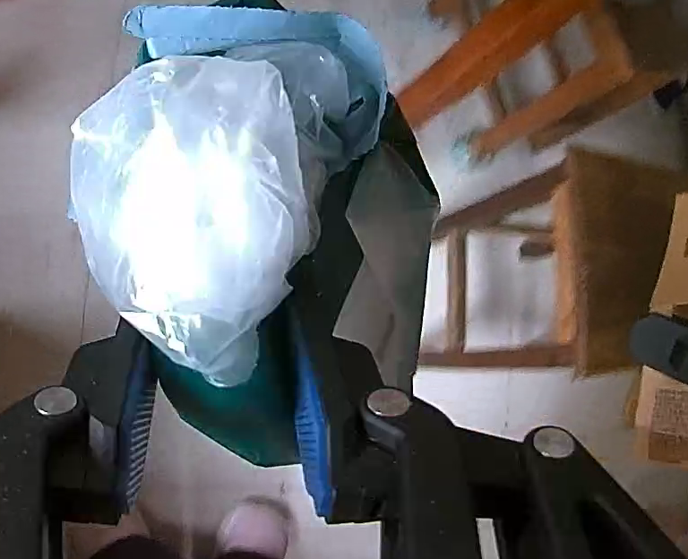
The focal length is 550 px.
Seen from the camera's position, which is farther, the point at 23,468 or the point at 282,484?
the point at 282,484

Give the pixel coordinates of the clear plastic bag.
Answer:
[197, 210]

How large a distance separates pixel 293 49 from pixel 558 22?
453 mm

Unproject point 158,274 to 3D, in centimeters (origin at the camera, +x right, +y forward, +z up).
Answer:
(-3.0, 8.5, 0.0)

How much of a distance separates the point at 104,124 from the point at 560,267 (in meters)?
0.57

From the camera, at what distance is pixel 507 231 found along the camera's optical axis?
0.87 meters

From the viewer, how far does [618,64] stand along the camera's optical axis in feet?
2.12

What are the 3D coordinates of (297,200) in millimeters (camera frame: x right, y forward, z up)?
(-7, 89, 13)

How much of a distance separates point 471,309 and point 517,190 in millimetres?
387

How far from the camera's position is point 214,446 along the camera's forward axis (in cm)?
79.9

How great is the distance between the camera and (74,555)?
68.2 cm

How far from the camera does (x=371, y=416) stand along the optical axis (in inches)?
3.26

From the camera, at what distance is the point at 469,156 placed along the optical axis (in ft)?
3.33

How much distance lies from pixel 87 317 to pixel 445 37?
2.925 ft

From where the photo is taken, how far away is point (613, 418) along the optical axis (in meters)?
1.17

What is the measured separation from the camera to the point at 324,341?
101mm

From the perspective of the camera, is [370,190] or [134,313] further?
[370,190]

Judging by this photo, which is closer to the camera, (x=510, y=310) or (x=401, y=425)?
(x=401, y=425)
